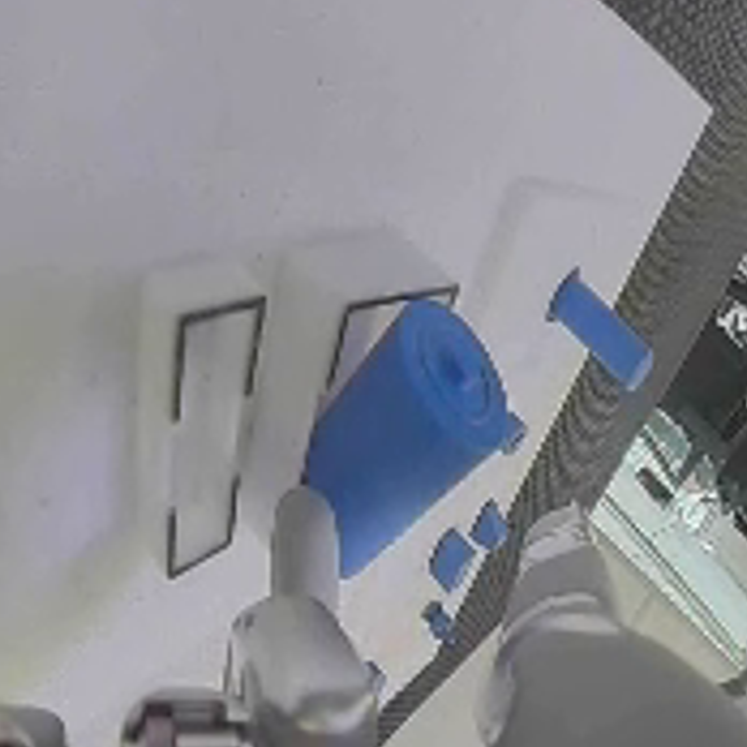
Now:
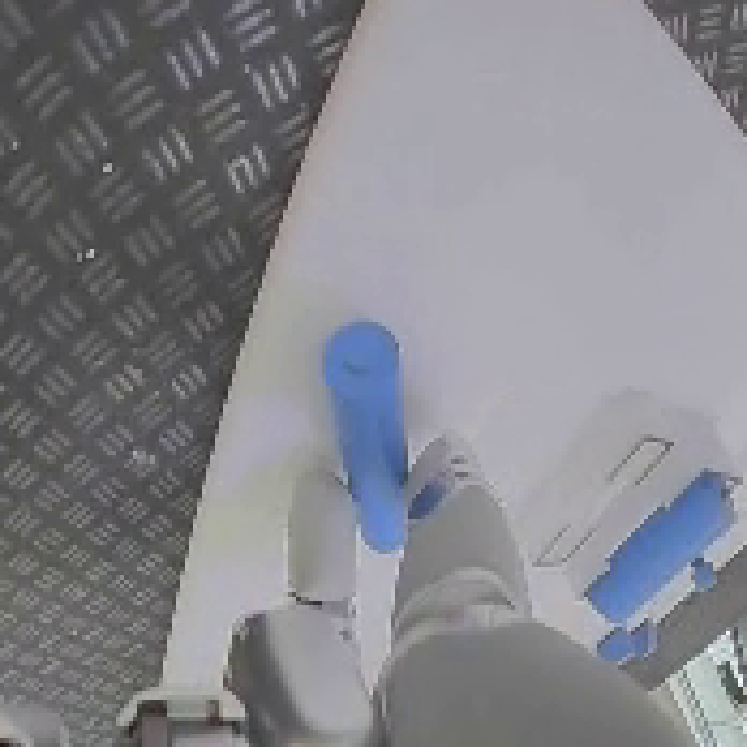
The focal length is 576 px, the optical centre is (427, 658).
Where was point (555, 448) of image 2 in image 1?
[87, 427]
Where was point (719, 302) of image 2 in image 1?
[232, 44]
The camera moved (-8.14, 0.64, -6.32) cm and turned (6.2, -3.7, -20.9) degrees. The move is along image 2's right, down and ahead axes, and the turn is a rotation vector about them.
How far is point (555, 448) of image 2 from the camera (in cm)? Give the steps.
In image 1: (87, 427)
Lens distortion: too large to triangulate
Depth ≈ 16.5 cm
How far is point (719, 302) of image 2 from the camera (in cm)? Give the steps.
In image 1: (232, 44)
Lens distortion: too large to triangulate
Depth ≈ 14.1 cm
